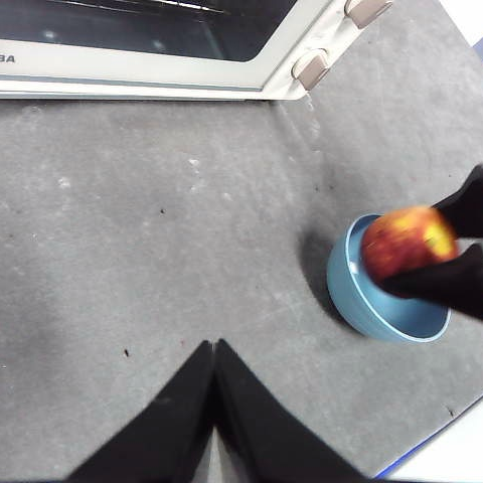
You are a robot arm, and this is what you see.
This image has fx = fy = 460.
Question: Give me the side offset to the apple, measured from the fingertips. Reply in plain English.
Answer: The arm's lateral step to align the jaws with the apple is 5.7 inches right.

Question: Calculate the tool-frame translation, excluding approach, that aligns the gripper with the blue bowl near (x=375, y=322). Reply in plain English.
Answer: To center the blue bowl near (x=375, y=322) on the tool axis, the gripper moves 5.1 inches right and 4.7 inches down.

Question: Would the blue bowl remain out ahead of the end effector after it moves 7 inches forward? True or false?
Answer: true

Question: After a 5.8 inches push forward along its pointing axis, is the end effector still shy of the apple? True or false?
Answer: true

